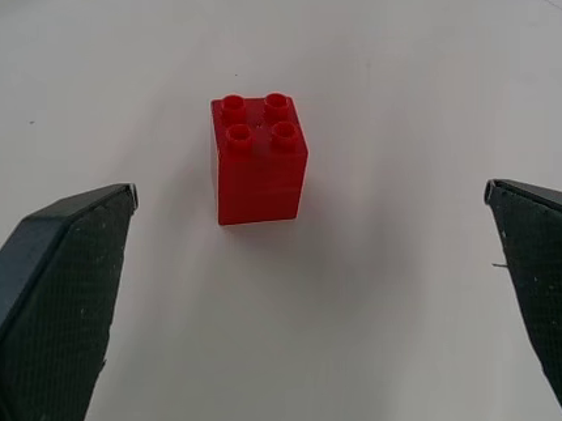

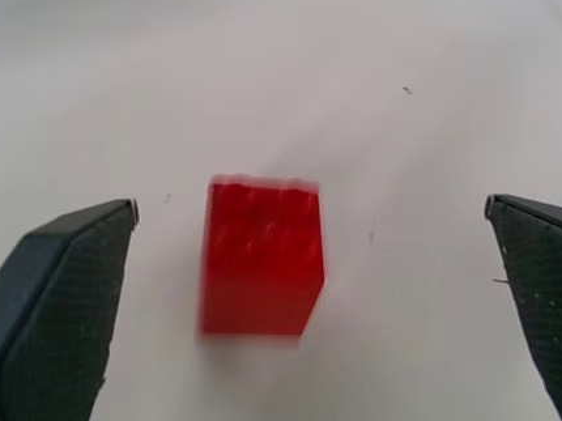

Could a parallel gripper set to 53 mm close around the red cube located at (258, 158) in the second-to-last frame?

yes

